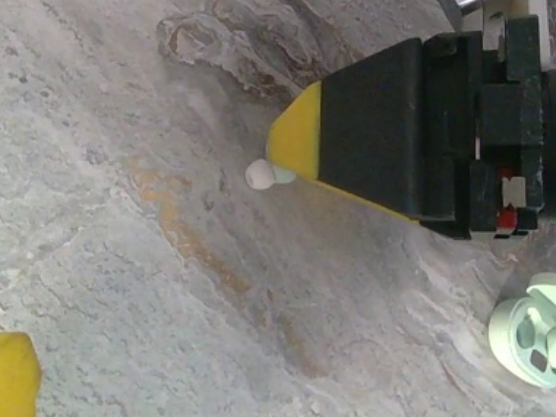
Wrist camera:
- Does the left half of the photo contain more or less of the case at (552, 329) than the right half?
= less
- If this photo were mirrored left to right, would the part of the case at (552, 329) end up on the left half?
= yes
